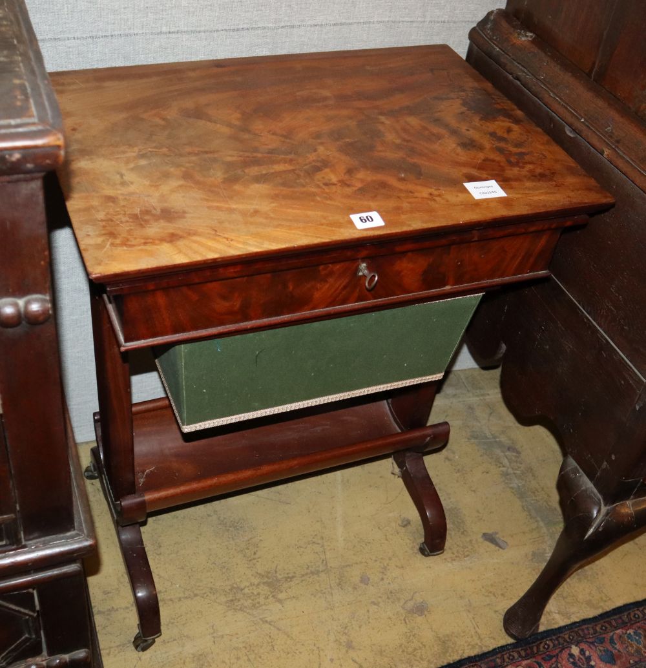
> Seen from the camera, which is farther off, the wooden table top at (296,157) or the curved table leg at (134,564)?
the curved table leg
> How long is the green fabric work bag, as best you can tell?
0.40 metres
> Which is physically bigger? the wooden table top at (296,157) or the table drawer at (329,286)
the wooden table top
